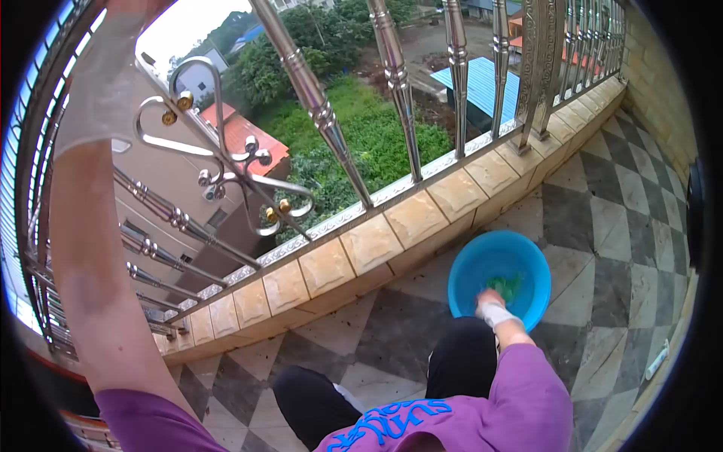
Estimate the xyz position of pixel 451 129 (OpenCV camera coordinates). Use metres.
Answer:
(4.483, -3.908, 9.248)

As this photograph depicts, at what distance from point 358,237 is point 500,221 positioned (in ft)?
1.76

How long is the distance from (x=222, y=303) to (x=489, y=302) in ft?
2.87

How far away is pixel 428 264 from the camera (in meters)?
0.76

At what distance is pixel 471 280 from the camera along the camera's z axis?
613 millimetres

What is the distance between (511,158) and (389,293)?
0.62m

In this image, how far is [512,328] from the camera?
351 millimetres

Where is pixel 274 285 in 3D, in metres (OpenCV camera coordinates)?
(-0.247, 0.221, 0.686)

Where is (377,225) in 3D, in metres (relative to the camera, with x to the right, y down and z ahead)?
(0.076, 0.027, 0.675)

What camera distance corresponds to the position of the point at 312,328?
780 mm

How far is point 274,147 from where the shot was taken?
7218 millimetres

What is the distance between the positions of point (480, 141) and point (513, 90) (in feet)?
0.68

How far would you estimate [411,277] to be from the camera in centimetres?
75.4

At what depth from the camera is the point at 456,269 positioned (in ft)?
2.03

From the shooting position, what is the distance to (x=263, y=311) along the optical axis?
657mm

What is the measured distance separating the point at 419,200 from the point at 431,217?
0.06 m

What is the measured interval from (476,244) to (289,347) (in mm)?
743

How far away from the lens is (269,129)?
32.330ft
